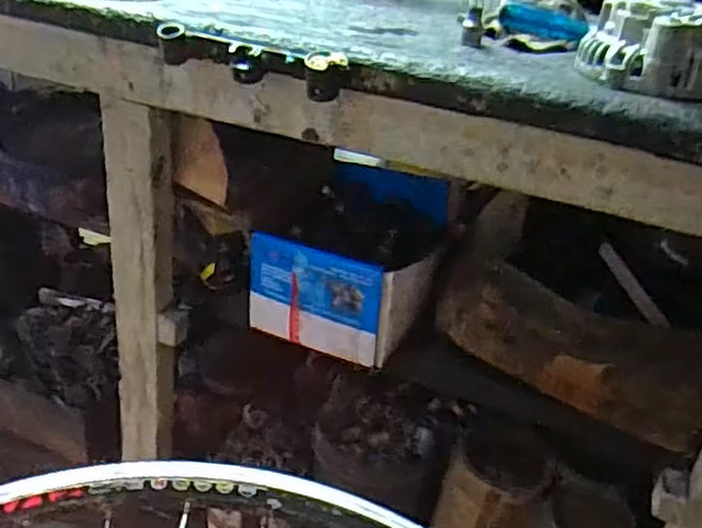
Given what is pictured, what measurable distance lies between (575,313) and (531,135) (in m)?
0.190

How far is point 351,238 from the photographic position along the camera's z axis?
3.187 ft

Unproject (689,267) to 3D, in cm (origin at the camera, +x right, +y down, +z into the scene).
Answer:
(39.0, 0.4, 83.1)

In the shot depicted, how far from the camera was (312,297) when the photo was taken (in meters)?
0.872

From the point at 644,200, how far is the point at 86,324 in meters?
0.902

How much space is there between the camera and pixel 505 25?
76.2cm

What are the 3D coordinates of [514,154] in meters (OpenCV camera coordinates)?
(0.152, -0.102, 0.672)

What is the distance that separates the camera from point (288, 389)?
120.1 centimetres

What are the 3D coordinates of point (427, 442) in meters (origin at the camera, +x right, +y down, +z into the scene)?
(0.100, 0.235, 0.951)

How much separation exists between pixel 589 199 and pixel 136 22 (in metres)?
0.488

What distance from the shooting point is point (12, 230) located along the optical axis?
139.8 cm

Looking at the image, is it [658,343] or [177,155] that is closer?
[658,343]

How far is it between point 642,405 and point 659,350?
3.42 inches

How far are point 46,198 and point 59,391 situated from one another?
0.970 feet

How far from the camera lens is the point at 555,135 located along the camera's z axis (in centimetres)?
64.8

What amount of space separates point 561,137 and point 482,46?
154mm

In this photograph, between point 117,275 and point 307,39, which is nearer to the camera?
point 307,39

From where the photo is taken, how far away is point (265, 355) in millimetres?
1216

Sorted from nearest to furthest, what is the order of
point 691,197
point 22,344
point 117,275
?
point 691,197, point 117,275, point 22,344

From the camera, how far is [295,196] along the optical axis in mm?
990

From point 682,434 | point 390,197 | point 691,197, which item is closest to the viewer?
point 691,197

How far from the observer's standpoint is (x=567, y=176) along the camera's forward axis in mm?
662

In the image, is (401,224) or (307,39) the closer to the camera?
(307,39)
